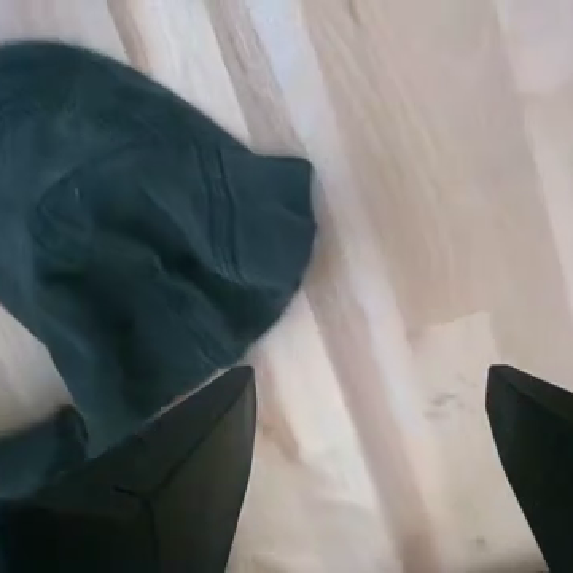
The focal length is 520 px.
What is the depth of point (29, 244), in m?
0.249
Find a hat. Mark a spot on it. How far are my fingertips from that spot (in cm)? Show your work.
Where the fingertips would meet: pixel (365, 382), depth ≈ 11.0 cm
Hat: pixel (116, 220), depth ≈ 24.0 cm
Ahead = object depth - fingertip depth = 24.0 - 11.0 = 13.0 cm
Right of the fingertips ≈ -10.4 cm
Down from the fingertips ≈ -5.3 cm
Straight-line distance = sqrt(ahead^2 + right^2 + down^2) = sqrt(13.0^2 + (-10.4)^2 + (-5.3)^2) = 17.5 cm
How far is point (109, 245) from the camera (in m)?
0.242
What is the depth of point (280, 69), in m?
0.269
